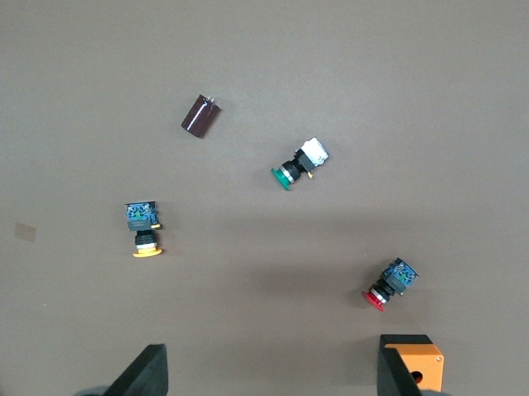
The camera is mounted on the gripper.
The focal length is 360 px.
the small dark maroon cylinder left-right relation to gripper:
left
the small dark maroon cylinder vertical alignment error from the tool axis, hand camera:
up by 7 in
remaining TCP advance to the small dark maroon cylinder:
13 in
